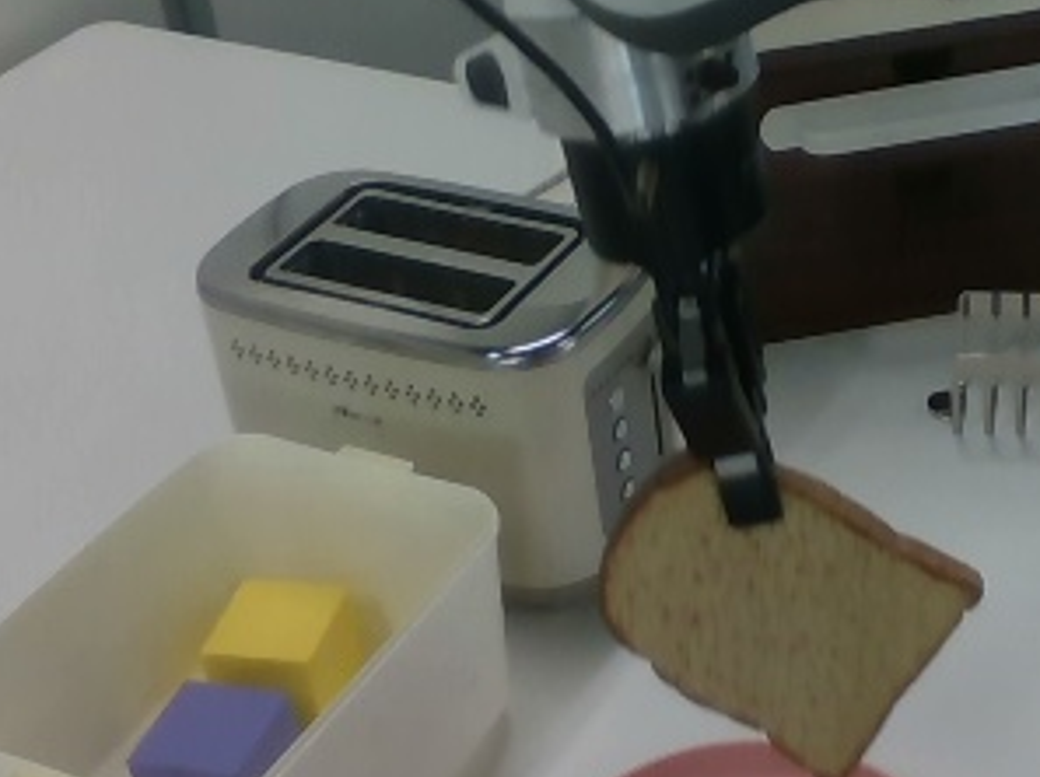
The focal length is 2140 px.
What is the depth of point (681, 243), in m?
0.798
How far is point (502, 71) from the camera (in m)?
0.822
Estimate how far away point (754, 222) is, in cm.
80.9
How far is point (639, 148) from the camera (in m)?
0.804
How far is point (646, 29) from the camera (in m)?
0.656
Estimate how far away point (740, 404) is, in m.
0.812
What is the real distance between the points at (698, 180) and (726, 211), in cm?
1.7
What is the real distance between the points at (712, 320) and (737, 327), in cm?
2.6
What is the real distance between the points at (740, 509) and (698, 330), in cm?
9.6
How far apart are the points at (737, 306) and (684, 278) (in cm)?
3.2
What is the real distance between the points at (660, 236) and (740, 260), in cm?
6.2
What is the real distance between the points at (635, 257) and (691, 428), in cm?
7.0
